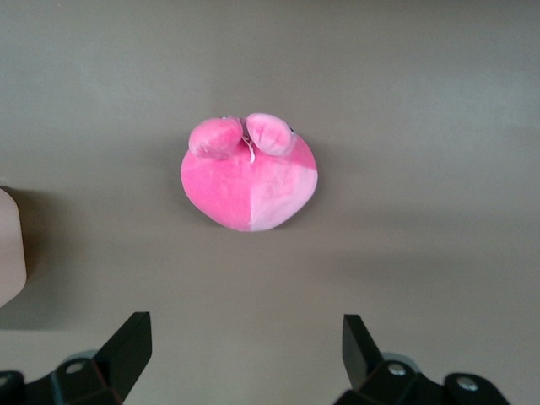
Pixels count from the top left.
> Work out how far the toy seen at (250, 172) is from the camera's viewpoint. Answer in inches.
Around 14.6 inches.
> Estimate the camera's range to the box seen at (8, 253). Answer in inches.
Around 19.2 inches.
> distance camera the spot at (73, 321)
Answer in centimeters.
Around 57.3 centimeters.
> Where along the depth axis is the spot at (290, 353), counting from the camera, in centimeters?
Around 58.7 centimeters.
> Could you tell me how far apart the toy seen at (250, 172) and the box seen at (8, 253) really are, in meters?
Around 0.405 meters.
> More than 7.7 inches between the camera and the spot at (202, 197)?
Yep.
